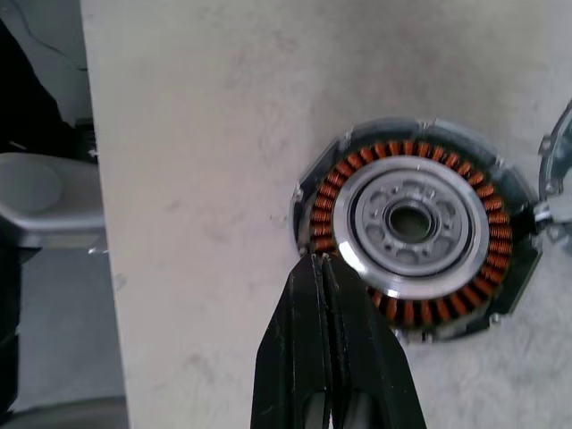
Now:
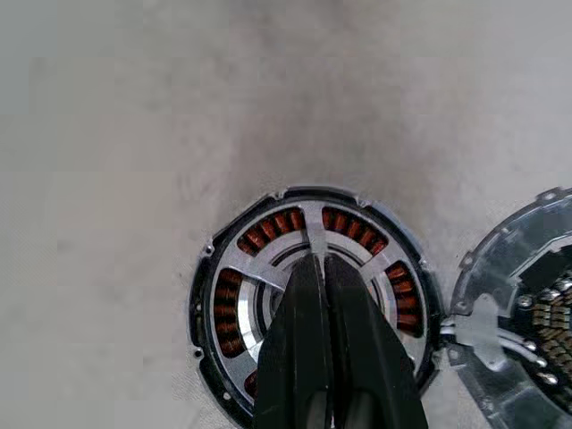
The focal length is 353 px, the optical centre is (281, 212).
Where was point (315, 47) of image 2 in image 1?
[363, 6]
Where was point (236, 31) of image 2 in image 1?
[288, 12]
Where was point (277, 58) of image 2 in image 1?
[328, 24]
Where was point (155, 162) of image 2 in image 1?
[239, 130]
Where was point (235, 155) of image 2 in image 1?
[305, 112]
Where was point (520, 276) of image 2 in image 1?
out of view
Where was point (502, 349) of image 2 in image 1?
out of view
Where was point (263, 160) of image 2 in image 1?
[331, 112]
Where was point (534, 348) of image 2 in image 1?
out of view
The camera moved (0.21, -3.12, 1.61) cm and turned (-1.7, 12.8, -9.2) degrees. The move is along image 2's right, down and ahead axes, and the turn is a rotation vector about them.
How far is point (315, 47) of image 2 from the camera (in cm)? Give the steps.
Match in image 1: (363, 6)
Lens distortion: small
Corrected for the turn = (363, 6) rotated by (1.7, -12.8, 9.2) degrees = (316, 9)
Parallax in y = 9 - 47 = -38 px
Pixels from centre = 9 - 212 = -203 px
Depth = (focal length * move down - pixels from centre * move ahead) / parallax = (353 * (-3.12) - (-203) * 1.61) / (-38) = (-1101.36 - (-326.83)) / (-38) = -774.53 / (-38) = 20.4 cm
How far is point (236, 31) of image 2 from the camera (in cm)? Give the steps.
Match in image 1: (288, 12)
Lens distortion: small
Corrected for the turn = (288, 12) rotated by (1.7, -12.8, 9.2) degrees = (242, -7)
Parallax in y = -7 - 31 = -38 px
Pixels from centre = -7 - 212 = -219 px
Depth = (focal length * move down - pixels from centre * move ahead) / parallax = (353 * (-3.12) - (-219) * 1.61) / (-38) = (-1101.36 - (-352.59)) / (-38) = -748.77 / (-38) = 19.7 cm
